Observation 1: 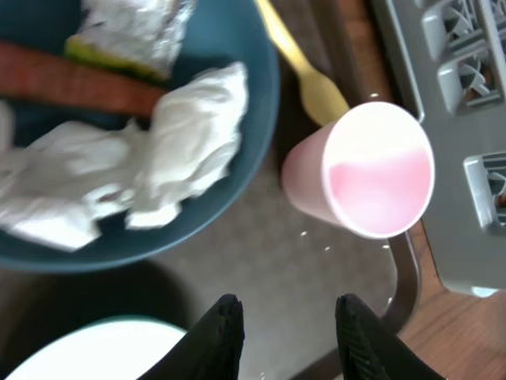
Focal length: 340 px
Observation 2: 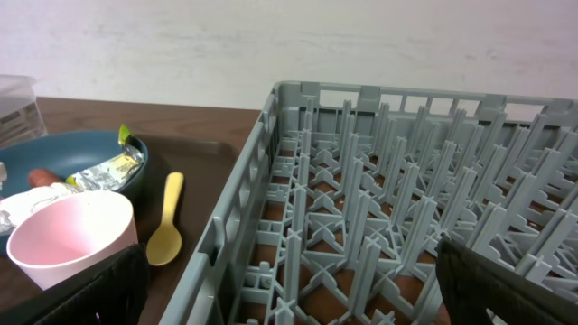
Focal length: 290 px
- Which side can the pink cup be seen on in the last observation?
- left
